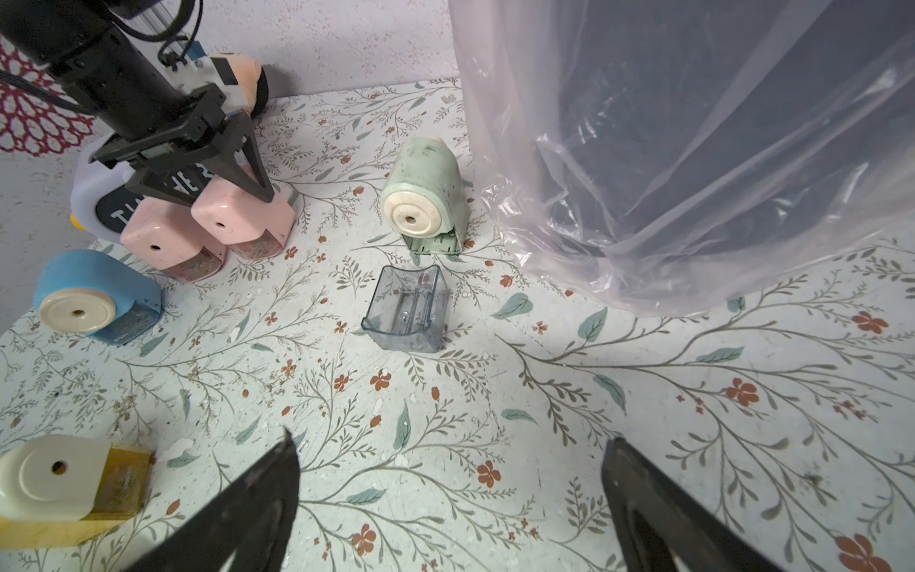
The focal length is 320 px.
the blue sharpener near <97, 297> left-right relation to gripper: left
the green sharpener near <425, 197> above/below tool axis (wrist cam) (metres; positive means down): -0.032
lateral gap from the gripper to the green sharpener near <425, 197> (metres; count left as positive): 0.023
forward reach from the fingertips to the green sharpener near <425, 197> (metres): 0.181
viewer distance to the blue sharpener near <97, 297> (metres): 0.310
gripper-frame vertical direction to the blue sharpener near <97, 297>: down
